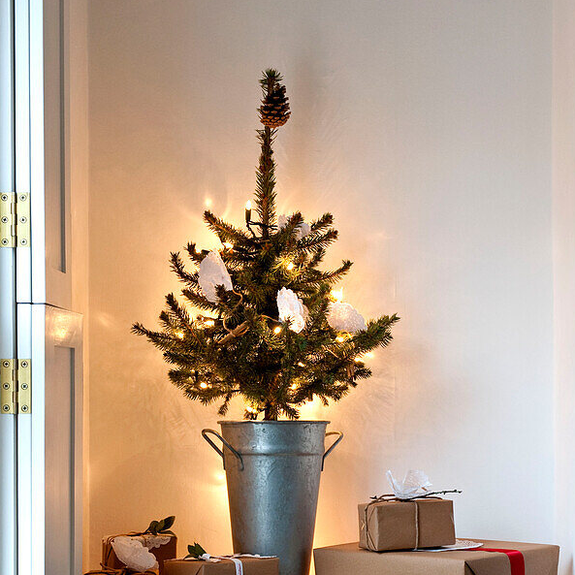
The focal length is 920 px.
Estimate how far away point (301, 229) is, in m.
2.002
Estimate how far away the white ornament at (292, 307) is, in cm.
183.0
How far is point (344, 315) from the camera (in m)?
1.872
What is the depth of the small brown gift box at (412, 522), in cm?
183.1
